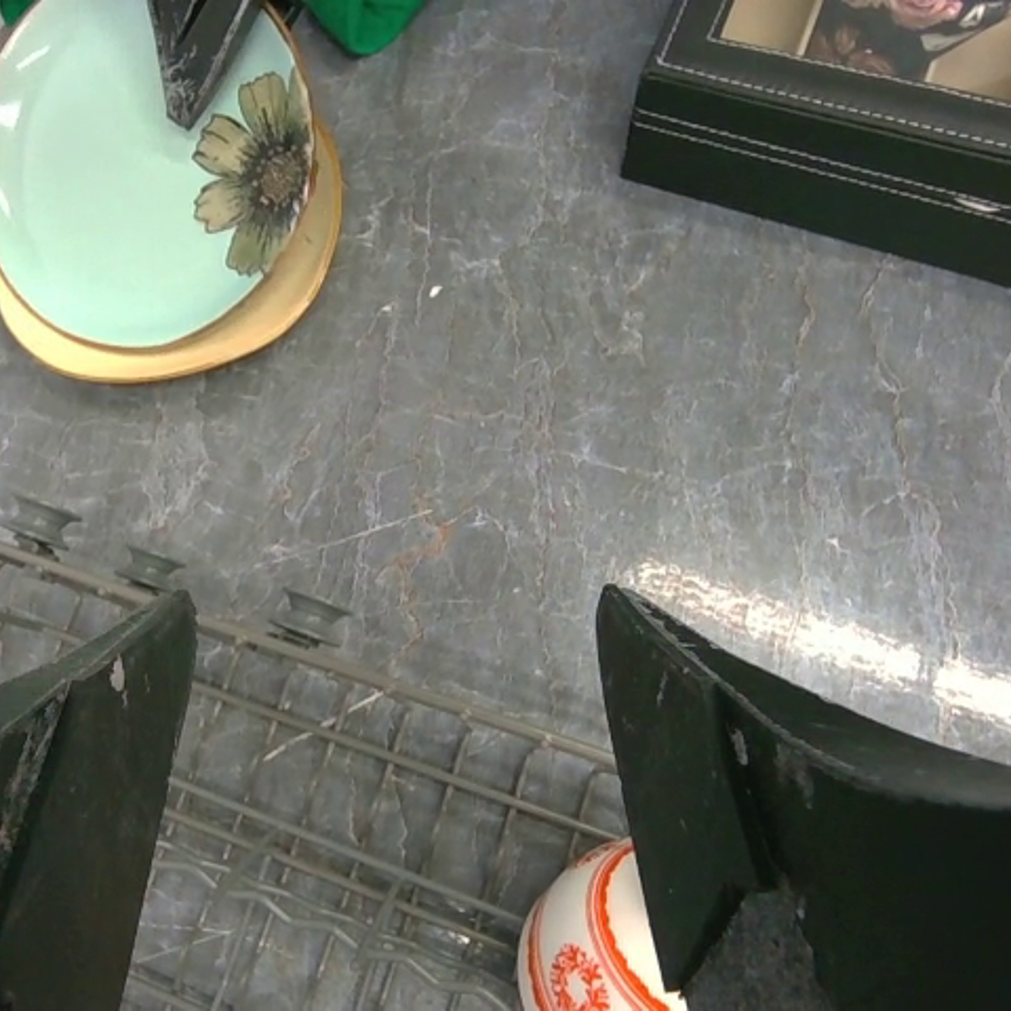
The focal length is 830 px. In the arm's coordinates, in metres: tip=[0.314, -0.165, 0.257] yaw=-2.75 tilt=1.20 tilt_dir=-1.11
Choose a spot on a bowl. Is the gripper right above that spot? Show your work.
Bowl: pixel (592, 950)
Spot straight below the gripper: (492, 709)
Gap right in the image ≈ 0.036 m
Gap up in the image ≈ -0.084 m
Image right, in the arm's axes = (cos(yaw), sin(yaw)) = (cos(-2.75), sin(-2.75)) = (-0.924, -0.382)
Image up, in the arm's axes = (-sin(yaw), cos(yaw)) = (0.382, -0.924)
Move = gap right · image right + gap up · image up = 0.036 · (-0.924, -0.382) + (-0.084) · (0.382, -0.924) = (-0.065, 0.064) m
New position = tip + move = (0.314, -0.165) + (-0.065, 0.064) = (0.249, -0.101) m
Length of the move = √((-0.065)² + 0.064²) = 0.091 m
Lined up (within 0.02 m)? 0.091 ≥ 0.02, so no
